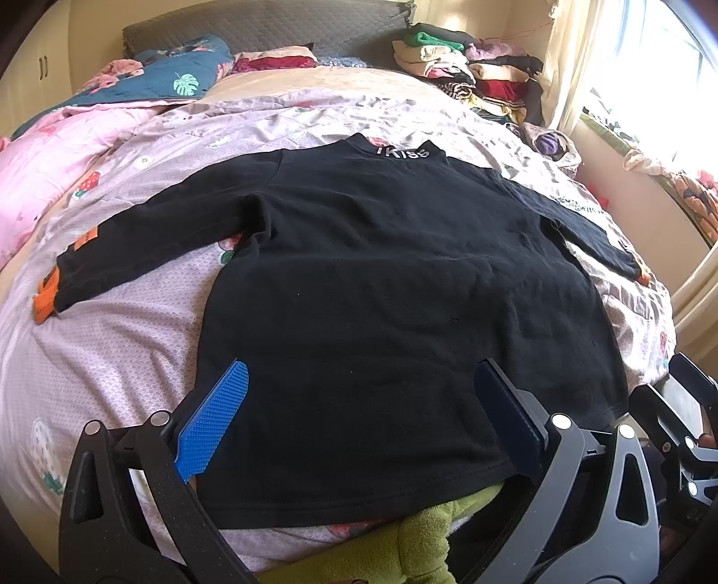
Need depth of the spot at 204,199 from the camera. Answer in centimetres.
Estimated at 26.9 cm.
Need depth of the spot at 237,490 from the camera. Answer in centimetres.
Estimated at 12.2 cm.
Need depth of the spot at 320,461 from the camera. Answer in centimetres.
Estimated at 14.4 cm.
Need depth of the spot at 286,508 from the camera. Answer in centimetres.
Estimated at 12.2 cm.
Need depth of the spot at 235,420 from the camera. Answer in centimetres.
Estimated at 14.9 cm.
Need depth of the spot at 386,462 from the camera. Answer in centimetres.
Estimated at 14.8 cm.
